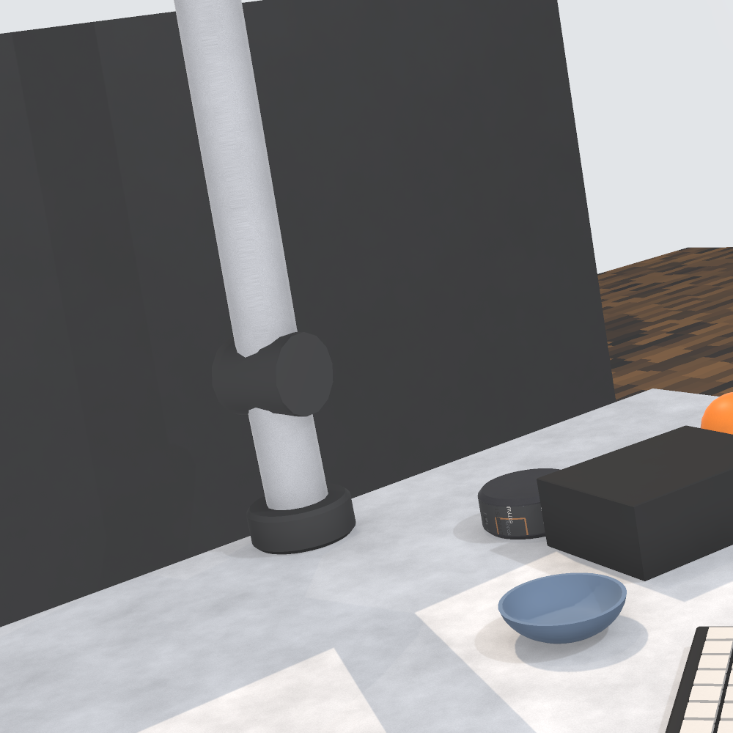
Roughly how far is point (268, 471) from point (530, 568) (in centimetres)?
26.0

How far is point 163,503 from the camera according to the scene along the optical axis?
1.209 meters

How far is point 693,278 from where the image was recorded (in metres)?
6.095

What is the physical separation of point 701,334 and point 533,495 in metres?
4.024

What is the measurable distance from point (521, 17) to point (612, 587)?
29.64 inches

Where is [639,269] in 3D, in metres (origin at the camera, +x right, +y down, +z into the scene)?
(1.432, -0.509, 6.658)

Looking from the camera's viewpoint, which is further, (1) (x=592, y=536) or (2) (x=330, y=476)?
(2) (x=330, y=476)

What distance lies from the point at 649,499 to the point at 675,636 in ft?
0.390

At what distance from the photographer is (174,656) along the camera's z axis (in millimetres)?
929

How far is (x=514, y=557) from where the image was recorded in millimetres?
999

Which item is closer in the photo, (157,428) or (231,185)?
(231,185)

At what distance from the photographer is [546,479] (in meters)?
0.991

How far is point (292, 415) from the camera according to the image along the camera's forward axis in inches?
43.19

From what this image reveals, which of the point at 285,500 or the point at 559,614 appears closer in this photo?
the point at 559,614

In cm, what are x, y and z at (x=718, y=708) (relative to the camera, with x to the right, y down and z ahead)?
(19.1, 18.5, 68.7)

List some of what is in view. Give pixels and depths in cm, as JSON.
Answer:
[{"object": "bowl", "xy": [563, 606], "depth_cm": 87.6}]

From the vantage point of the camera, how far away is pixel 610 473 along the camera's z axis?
974 mm

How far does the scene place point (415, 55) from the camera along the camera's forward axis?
1.323 metres
